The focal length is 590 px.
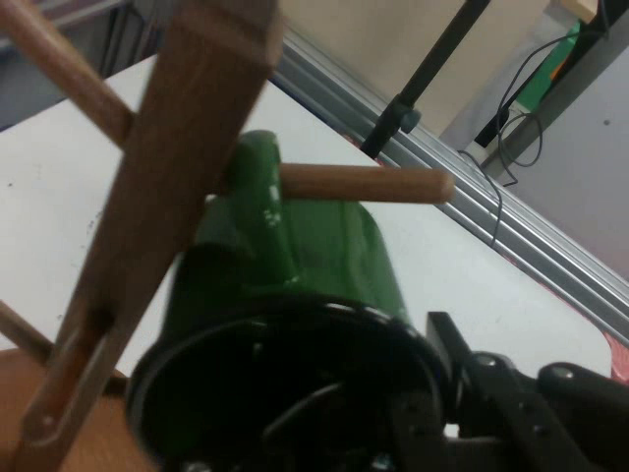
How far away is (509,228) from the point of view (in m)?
0.871

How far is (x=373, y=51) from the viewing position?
0.879 meters

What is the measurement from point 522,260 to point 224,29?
0.845 metres

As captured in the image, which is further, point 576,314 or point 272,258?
point 576,314

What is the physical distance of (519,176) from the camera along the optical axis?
1038mm

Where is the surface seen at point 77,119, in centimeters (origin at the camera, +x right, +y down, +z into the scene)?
(-20.9, -10.2, 52.7)

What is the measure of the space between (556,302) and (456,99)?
1.120 feet

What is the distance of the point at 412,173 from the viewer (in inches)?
5.99

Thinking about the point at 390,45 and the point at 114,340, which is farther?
the point at 390,45

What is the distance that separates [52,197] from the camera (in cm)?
46.8

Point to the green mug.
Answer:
(295, 246)

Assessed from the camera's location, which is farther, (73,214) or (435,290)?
(435,290)

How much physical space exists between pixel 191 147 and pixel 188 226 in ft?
0.089

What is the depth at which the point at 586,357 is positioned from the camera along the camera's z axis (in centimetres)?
66.0

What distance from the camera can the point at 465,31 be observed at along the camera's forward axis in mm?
664

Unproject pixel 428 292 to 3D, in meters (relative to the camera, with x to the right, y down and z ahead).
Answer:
(0.116, 0.058, 0.606)

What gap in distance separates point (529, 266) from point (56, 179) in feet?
2.228

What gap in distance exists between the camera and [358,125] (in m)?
0.881
